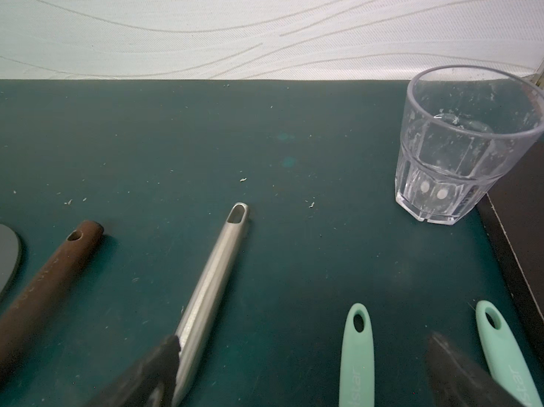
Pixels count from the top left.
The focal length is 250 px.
**Question:** How far must you still advance to be level with the brown-handled steel spatula at pixel (16, 322)?
**Answer:** 5.4 centimetres

**Question:** Does aligning the hand with the brown-handled steel spatula at pixel (16, 322) involve moving right? (yes/no)
**Answer:** no

